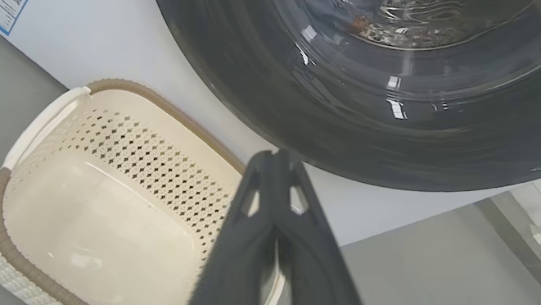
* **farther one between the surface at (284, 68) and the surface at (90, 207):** surface at (90, 207)
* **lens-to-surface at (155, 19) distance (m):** 0.392
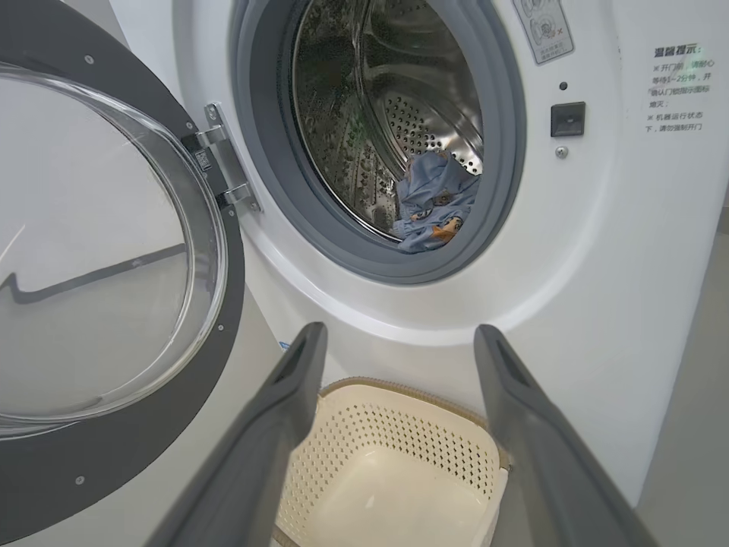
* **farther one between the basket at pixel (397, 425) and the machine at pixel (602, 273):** basket
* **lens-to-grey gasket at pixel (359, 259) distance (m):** 0.449
